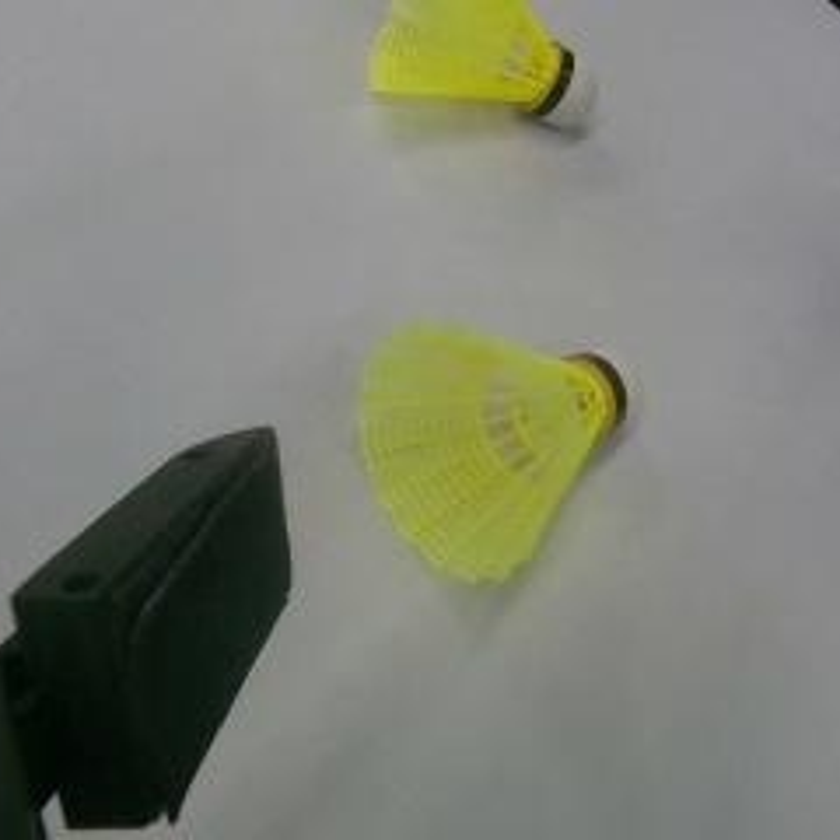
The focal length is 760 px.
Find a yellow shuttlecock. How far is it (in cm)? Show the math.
Position in the image: (453, 383)
Edges: (369, 357), (561, 491)
Size in the image = √((561 − 369)² + (491 − 357)²) = 234 px
Actual size ≈ 6.0 cm
Depth = focal length × actual size ÷ size in the image = 760 × 6.0 ÷ 234 = 19.5 cm
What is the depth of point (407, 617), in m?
0.196
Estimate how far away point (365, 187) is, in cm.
25.7
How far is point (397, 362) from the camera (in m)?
0.195
